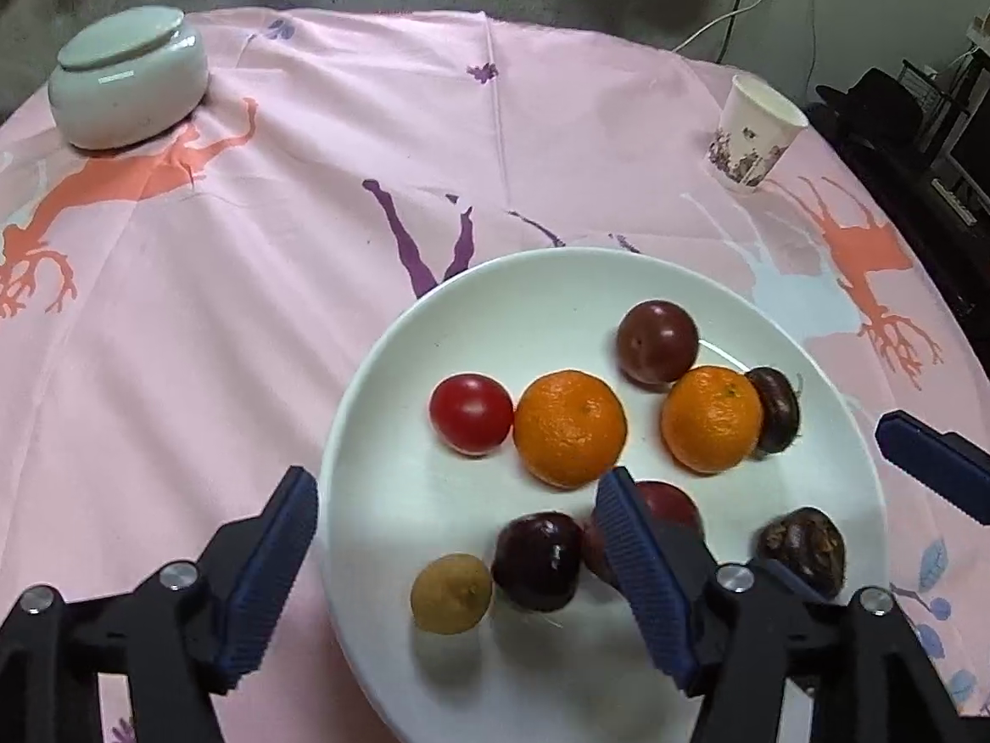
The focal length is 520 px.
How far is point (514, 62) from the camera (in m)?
0.450
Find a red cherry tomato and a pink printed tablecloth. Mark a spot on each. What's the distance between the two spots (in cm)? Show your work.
Red cherry tomato: at (470, 413), depth ≈ 19.3 cm
Pink printed tablecloth: at (201, 310), depth ≈ 23.9 cm
Difference across the image ≈ 13.9 cm
Depth difference = 23.9 − 19.3 = 4.6 cm
Distance = √(difference across the image² + depth difference²) = √(13.9² + 4.6²) = 14.6 cm
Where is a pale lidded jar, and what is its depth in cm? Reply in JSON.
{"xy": [129, 81], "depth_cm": 28.5}
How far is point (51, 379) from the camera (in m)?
0.201
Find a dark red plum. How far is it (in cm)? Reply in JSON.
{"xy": [657, 344], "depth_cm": 21.8}
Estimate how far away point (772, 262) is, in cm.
32.6
